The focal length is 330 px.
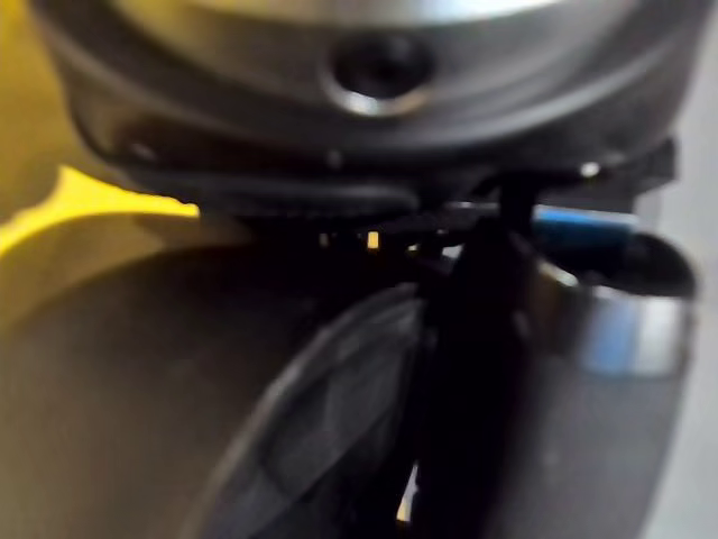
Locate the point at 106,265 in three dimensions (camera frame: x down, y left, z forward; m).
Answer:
(-0.004, 0.055, 0.068)

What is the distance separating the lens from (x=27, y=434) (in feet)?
0.203

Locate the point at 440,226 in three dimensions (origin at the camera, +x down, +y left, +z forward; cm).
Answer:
(-1.1, -1.2, 6.1)

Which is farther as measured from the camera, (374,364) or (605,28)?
(374,364)

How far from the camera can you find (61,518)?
0.174 feet

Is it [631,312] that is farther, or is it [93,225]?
[93,225]

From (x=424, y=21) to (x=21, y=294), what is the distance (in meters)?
0.085

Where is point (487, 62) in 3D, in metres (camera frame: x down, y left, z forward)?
(-0.027, -0.013, 0.040)

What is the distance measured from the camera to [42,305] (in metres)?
0.066

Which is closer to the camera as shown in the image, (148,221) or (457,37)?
(457,37)

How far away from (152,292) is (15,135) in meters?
0.048

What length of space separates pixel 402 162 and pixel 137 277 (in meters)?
0.058

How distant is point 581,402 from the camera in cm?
3.9

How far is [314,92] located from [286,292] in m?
0.035

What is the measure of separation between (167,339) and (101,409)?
21 millimetres

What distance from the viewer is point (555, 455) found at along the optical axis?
42 mm

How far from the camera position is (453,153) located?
1.70 inches

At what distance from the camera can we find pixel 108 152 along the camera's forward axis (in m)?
0.048

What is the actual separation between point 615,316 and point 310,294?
45 mm

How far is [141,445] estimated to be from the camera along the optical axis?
0.058m

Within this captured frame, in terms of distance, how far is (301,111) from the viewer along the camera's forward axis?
0.135 feet
